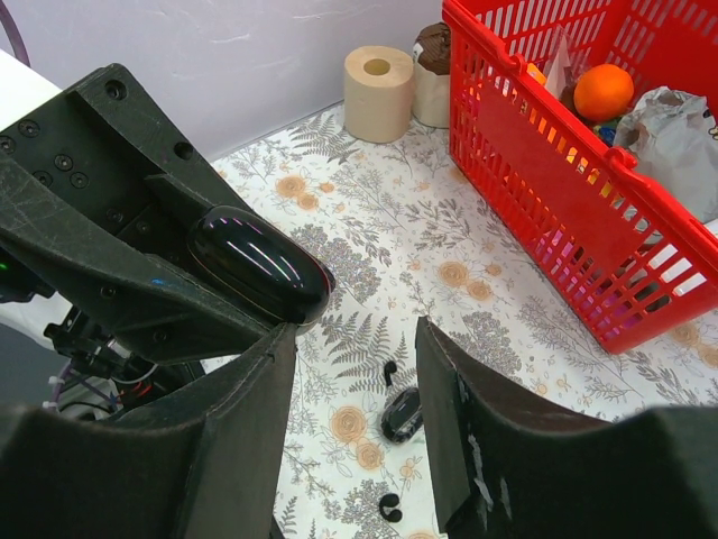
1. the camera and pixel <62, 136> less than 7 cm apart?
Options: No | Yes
No
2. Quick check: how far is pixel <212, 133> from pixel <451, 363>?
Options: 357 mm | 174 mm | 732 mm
732 mm
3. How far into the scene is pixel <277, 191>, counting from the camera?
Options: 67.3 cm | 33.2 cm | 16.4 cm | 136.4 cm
67.3 cm
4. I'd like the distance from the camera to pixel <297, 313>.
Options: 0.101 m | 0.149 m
0.149 m
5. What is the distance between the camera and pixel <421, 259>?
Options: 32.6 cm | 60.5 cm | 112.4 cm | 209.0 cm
60.5 cm
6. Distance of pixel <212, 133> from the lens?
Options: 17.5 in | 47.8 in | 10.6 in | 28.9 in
28.9 in
